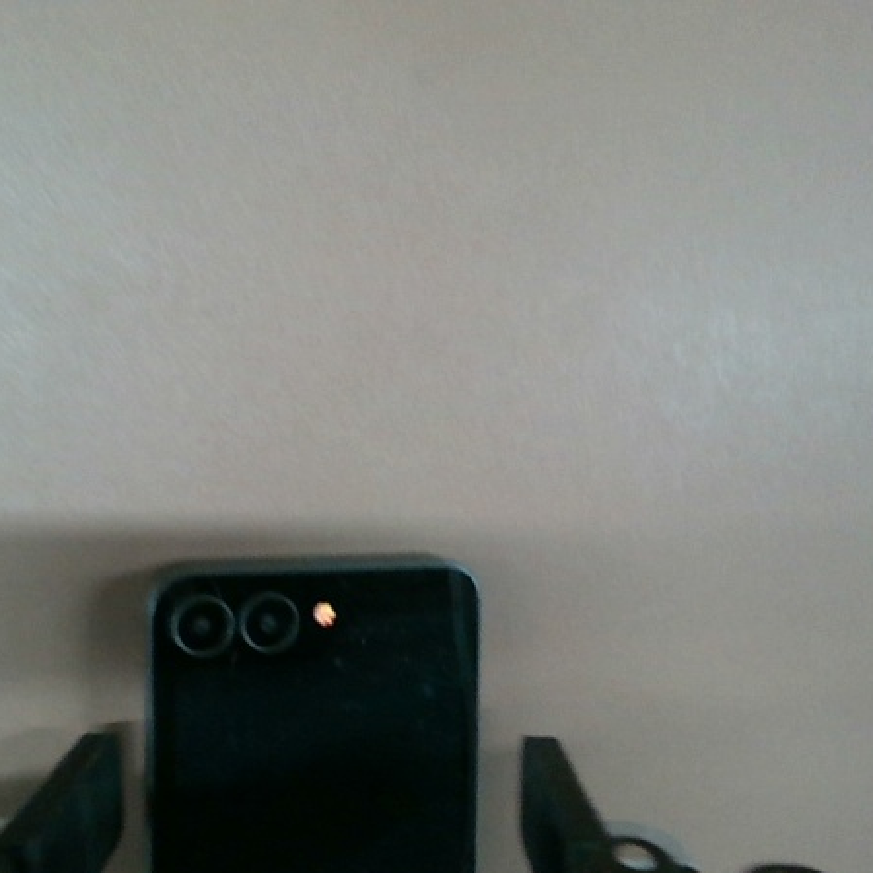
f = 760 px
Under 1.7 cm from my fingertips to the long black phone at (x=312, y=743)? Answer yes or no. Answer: no
